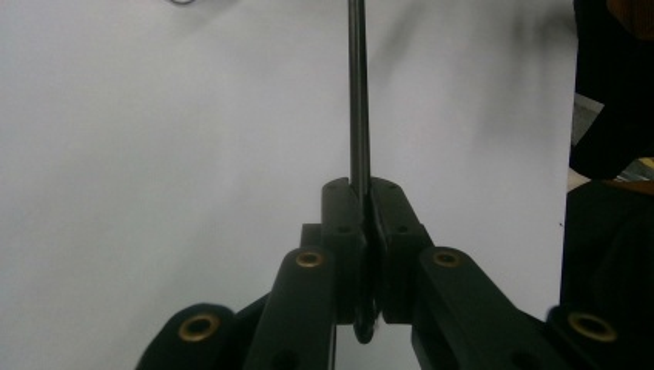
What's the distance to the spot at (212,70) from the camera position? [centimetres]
The depth is 21.9 centimetres.
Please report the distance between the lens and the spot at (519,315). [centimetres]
The spot at (519,315) sits about 5.6 centimetres away.
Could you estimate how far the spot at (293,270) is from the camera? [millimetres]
Approximately 69 millimetres.
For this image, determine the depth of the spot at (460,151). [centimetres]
Roughly 21.8 centimetres.
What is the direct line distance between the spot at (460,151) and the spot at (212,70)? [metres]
That's roughly 0.171 metres.
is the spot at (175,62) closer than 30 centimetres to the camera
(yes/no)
Yes.
